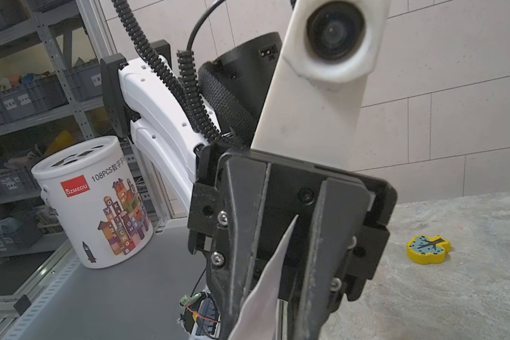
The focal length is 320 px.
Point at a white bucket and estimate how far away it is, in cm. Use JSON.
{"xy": [85, 180], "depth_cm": 61.6}
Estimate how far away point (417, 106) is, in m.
0.581
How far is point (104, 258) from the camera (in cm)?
68.2
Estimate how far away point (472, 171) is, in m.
0.608
